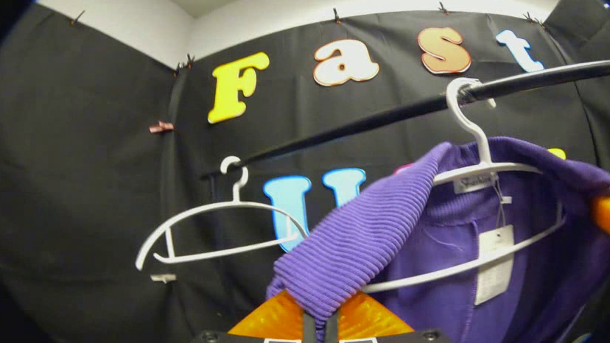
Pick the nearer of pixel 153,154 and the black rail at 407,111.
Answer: That would be the black rail at 407,111.
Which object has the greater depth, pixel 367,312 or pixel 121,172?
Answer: Pixel 121,172, I'd say.
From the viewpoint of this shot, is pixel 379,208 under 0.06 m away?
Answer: No
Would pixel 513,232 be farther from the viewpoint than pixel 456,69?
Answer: No
